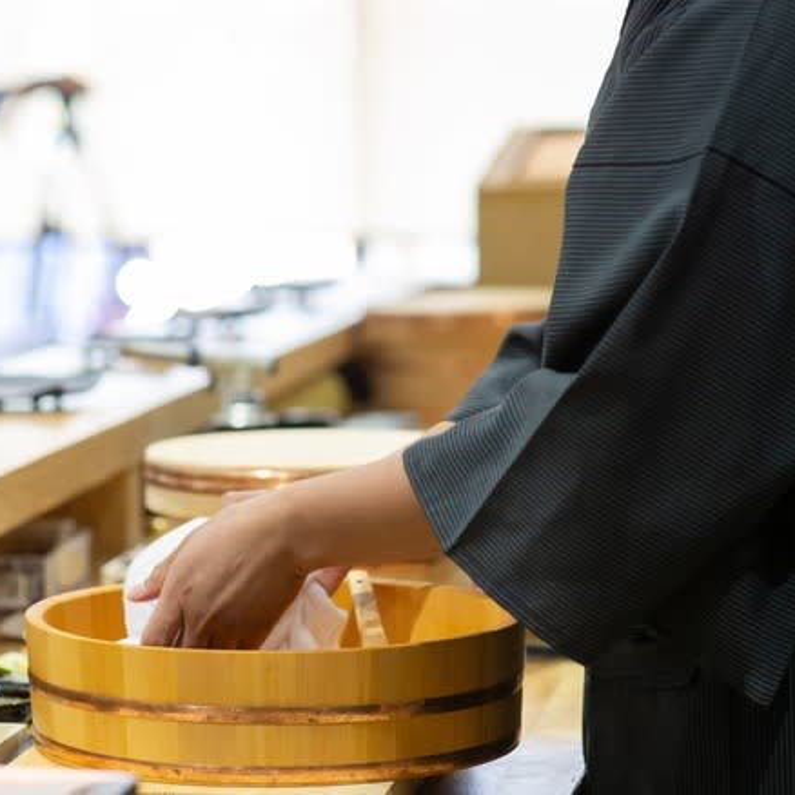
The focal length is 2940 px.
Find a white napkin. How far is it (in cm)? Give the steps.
Position in the image: (285, 632)
Endpoints: (127, 574), (343, 628)
Size in pixels = √((343 - 127)² + (628 - 574)²) = 223 px
Physical size ≈ 18.6 cm
Depth = focal length · physical size / size in pixels = 2940 · 18.6 / 223 = 245.2 cm
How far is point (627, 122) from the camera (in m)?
2.263
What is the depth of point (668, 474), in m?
2.224
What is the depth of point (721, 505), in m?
2.221
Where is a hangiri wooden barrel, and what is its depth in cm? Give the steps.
Position in the image: (280, 694)
Endpoints: (33, 701), (520, 690)
Size in pixels = √((520 - 33)² + (701 - 690)²) = 487 px
Physical size ≈ 38.3 cm
Depth = focal length · physical size / size in pixels = 2940 · 38.3 / 487 = 231.2 cm
